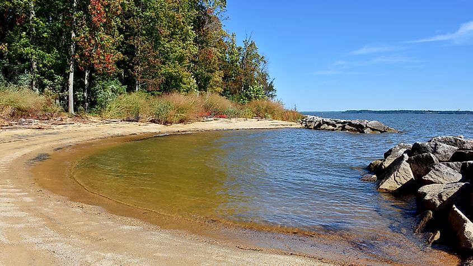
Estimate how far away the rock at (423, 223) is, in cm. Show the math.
Endpoints: (431, 210), (414, 232)
Actual size ≈ 39.7 cm
Size in pixels = √((431 - 414)² + (232 - 210)²) = 28 px
Focal length ≈ 320 px
Depth = focal length × actual size / size in pixels = 320 × 39.7 / 28 = 453.7 cm
